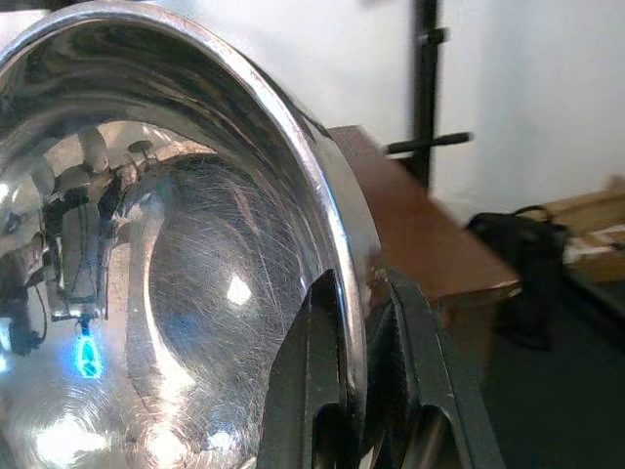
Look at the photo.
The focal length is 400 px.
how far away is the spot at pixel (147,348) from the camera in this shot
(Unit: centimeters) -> 14.6 centimeters
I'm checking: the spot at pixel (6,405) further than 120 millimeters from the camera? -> Yes
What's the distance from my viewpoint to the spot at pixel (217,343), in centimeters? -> 13.2 centimeters
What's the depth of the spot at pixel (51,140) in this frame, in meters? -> 0.143 meters
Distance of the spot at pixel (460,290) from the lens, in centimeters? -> 32.4 centimeters
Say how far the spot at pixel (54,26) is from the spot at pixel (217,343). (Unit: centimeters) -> 9.9 centimeters
